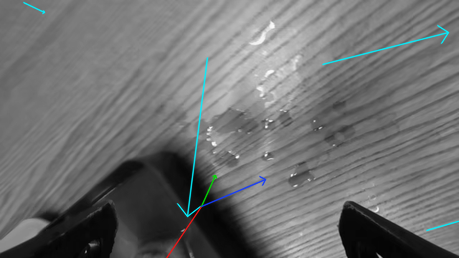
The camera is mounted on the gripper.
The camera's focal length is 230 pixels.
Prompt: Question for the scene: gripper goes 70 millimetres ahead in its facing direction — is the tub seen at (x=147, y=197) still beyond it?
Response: yes

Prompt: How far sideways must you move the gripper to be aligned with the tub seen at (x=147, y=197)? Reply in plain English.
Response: Roughly 80 millimetres to the left for the tub seen at (x=147, y=197).

